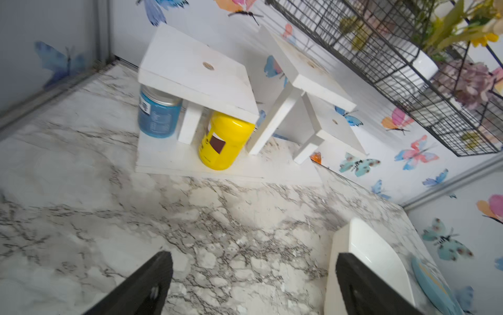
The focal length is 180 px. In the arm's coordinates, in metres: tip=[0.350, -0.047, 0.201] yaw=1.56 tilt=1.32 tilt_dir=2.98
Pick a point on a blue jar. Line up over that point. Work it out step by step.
Blue jar: at (159, 104)
Going straight down, the gripper lands at: (174, 313)
Offset right in the picture ≈ -0.110 m
Offset up in the picture ≈ 0.218 m
Picture right, in the arm's axes = (cos(yaw), sin(yaw)) = (cos(1.56), sin(1.56)) = (0.011, 1.000)
Picture up, in the arm's axes = (-sin(yaw), cos(yaw)) = (-1.000, 0.011)
Move = offset right × picture right + offset up × picture up = -0.110 × (0.011, 1.000) + 0.218 × (-1.000, 0.011) = (-0.219, -0.108) m
Target = tip + move = (0.350, -0.047) + (-0.219, -0.108) = (0.131, -0.155) m
Distance to move = √((-0.219)² + (-0.108)²) = 0.244 m
Lined up already (within 0.02 m)? 0.244 ≥ 0.02, so no
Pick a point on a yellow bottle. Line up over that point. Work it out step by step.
Yellow bottle: at (229, 132)
Going straight down, the gripper lands at: (174, 313)
Offset right in the picture ≈ -0.002 m
Offset up in the picture ≈ 0.193 m
Picture right, in the arm's axes = (cos(yaw), sin(yaw)) = (cos(1.56), sin(1.56)) = (0.011, 1.000)
Picture up, in the arm's axes = (-sin(yaw), cos(yaw)) = (-1.000, 0.011)
Move = offset right × picture right + offset up × picture up = -0.002 × (0.011, 1.000) + 0.193 × (-1.000, 0.011) = (-0.193, 0.000) m
Target = tip + move = (0.350, -0.047) + (-0.193, 0.000) = (0.157, -0.047) m
Distance to move = √((-0.193)² + 0.000²) = 0.193 m
Lined up already (within 0.02 m)? 0.193 ≥ 0.02, so no
